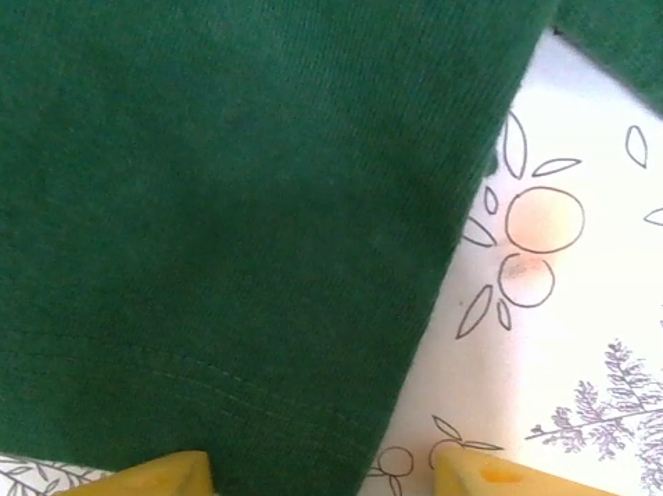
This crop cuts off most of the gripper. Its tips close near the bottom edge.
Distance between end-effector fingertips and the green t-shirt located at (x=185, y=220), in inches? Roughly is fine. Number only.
2
